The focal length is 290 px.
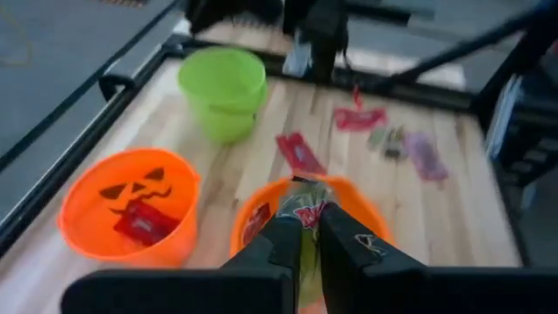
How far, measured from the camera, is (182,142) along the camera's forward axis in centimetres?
52.5

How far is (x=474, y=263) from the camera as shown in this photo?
0.420 m

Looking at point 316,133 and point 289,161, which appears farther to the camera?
point 316,133

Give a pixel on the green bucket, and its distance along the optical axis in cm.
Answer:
[223,91], 57.4 cm

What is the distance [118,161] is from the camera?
36.4cm

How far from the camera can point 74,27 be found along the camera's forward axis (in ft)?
7.322

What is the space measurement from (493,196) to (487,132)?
16.0 centimetres

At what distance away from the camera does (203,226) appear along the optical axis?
1.411ft

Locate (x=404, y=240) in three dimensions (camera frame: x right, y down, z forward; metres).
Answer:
(0.194, 0.130, 0.435)

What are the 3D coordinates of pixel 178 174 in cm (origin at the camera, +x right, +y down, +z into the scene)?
(-13.8, 2.5, 39.0)

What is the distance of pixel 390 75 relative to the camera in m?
0.625

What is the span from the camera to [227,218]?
0.440 meters

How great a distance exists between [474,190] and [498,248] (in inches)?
4.15

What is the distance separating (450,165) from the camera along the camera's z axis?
1.749 feet

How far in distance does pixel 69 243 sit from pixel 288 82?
19.92 inches

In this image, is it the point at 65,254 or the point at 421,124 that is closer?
the point at 65,254

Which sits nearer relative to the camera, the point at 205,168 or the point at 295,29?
the point at 205,168

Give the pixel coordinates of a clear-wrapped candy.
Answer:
(304, 210)

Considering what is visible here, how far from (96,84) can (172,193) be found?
1.848 m
